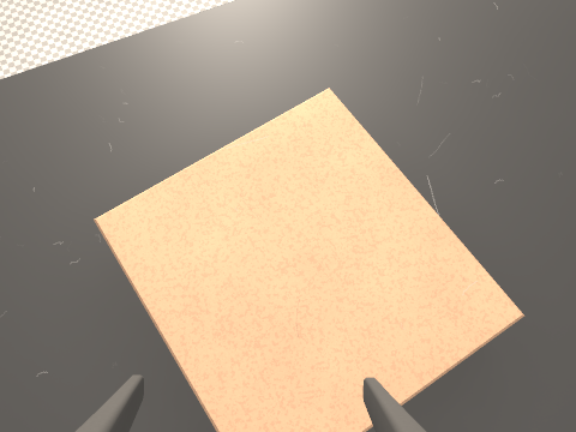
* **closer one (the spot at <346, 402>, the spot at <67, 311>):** The spot at <346, 402>
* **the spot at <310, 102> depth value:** 23.6 centimetres
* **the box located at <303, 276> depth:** 20.5 centimetres
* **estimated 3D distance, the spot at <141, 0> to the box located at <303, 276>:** 112.2 centimetres
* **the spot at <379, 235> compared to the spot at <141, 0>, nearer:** The spot at <379, 235>
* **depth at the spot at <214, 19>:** 30.2 centimetres
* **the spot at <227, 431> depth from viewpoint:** 18.3 centimetres
